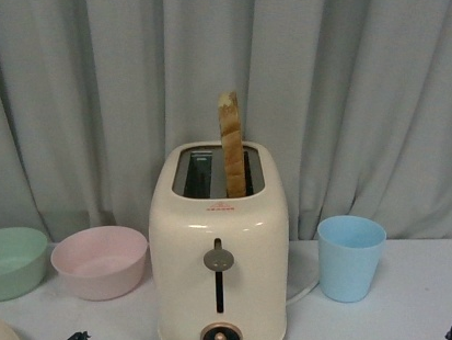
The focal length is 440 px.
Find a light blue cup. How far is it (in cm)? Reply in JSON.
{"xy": [339, 267], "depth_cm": 48.2}
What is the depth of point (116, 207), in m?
0.59
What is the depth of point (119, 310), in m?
0.51
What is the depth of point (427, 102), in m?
0.50
